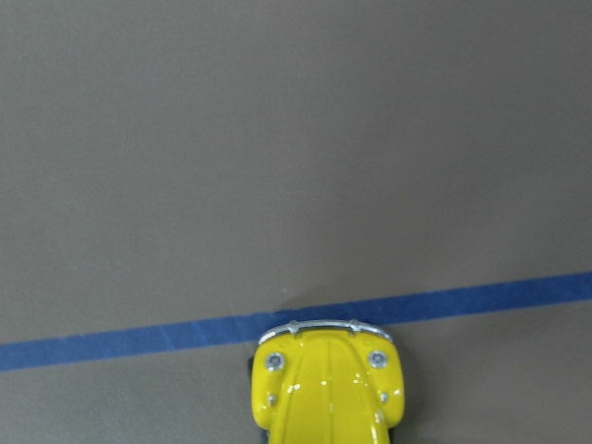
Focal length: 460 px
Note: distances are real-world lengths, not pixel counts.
Q1. Please give distance of the spot at pixel (439, 437) from the spot at pixel (589, 440). Answer in a sentence.
A1. The distance from the spot at pixel (439, 437) to the spot at pixel (589, 440) is 0.057 m.

Q2. Which is closest to the camera between the spot at pixel (439, 437) and the spot at pixel (83, 157)? Answer in a sentence.
A2. Of the spot at pixel (83, 157) and the spot at pixel (439, 437), the one nearer the lens is the spot at pixel (83, 157).

Q3. Is the separation between the spot at pixel (104, 135) and the camera under 0.062 m?
A3. no

Q4. I need to know which is nearer the camera, the spot at pixel (589, 440) or the spot at pixel (340, 381). Answer in a sentence.
A4. The spot at pixel (589, 440) and the spot at pixel (340, 381) differ in depth, and the closer of them is the spot at pixel (340, 381).

